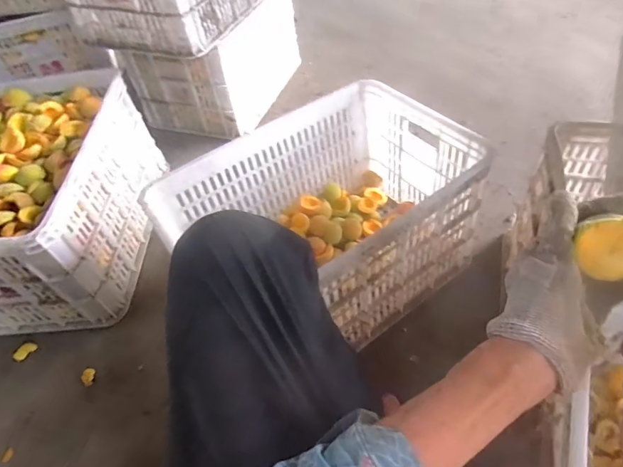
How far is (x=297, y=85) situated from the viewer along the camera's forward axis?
1324 mm

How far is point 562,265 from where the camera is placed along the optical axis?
0.923ft

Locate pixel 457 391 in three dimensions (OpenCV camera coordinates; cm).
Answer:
(10.2, 11.0, 28.7)

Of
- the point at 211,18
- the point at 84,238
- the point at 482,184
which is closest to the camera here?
the point at 482,184

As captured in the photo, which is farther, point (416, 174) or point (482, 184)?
point (416, 174)

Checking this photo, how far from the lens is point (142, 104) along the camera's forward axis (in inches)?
47.70

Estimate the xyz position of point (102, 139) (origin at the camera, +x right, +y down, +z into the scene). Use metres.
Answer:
(-0.423, -0.190, 0.877)

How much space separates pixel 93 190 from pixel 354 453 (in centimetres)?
71.4

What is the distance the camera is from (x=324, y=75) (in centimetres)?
130.7

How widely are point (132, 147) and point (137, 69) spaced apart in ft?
0.91

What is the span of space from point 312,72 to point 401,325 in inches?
34.83

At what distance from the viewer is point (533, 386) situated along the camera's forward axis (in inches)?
10.93

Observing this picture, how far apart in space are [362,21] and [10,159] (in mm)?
1001

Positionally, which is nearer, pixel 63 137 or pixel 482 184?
pixel 482 184

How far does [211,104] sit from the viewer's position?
3.726ft

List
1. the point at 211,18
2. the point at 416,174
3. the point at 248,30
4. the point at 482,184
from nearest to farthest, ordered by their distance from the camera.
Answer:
the point at 482,184 → the point at 416,174 → the point at 211,18 → the point at 248,30

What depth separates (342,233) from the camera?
89.7 centimetres

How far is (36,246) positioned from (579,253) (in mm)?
738

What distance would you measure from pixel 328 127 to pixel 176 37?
398 millimetres

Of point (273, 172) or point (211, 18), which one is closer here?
point (273, 172)

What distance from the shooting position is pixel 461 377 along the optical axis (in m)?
0.29

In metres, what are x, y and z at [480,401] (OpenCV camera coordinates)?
(0.115, 0.114, 0.279)

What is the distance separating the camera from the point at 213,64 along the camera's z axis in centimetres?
104.2
